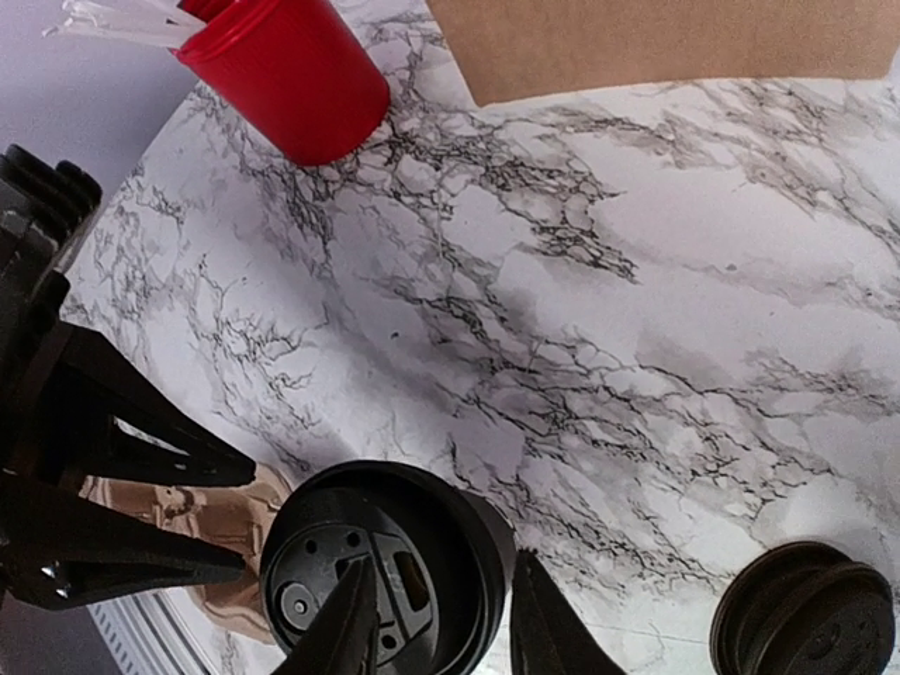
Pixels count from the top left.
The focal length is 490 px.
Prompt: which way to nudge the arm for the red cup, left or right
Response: left

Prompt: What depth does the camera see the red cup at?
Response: 263 mm

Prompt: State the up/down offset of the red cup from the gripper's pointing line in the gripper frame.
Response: 128 mm up

